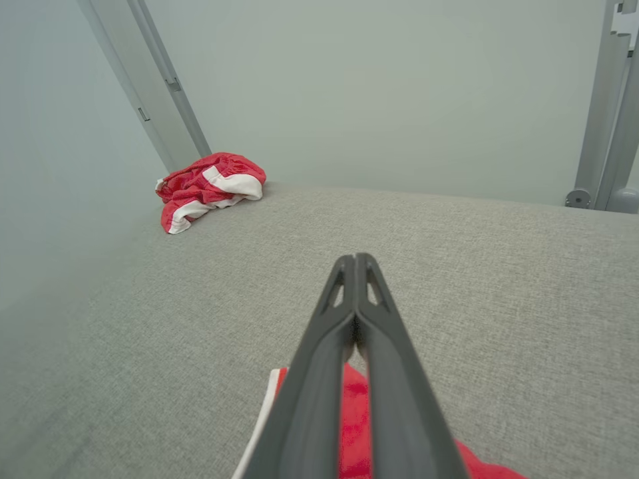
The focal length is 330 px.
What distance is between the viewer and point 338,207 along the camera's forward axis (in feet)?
1.284

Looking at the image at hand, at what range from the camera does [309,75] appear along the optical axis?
0.686 m

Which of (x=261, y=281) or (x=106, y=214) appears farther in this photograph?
(x=106, y=214)

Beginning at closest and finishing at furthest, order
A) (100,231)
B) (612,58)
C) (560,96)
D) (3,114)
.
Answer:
(612,58) → (560,96) → (3,114) → (100,231)

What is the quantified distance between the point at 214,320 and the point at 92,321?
0.144 m

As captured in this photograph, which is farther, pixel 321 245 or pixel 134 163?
pixel 134 163

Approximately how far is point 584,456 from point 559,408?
0.022m

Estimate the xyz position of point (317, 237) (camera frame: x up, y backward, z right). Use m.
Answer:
(0.002, -0.338, -0.002)

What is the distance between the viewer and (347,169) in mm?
775

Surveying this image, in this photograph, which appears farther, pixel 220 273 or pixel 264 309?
pixel 220 273

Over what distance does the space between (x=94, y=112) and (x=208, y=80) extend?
281 millimetres

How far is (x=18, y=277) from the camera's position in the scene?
2.423 ft

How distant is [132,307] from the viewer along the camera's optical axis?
1.069ft

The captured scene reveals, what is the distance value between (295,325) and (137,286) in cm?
20.5

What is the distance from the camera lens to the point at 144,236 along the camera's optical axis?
465 mm

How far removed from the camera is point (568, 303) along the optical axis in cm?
19.9

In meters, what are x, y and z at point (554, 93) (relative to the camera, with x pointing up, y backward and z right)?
(0.219, -0.458, 0.352)

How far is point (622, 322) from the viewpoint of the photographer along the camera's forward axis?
17.8 centimetres

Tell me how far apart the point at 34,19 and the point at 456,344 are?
3.283ft

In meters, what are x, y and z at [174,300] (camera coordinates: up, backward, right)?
(-0.057, -0.315, -0.134)

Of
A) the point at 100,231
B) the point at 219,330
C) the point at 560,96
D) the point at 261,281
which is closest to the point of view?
the point at 219,330

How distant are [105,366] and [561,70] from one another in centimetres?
64.6

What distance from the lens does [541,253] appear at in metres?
0.241
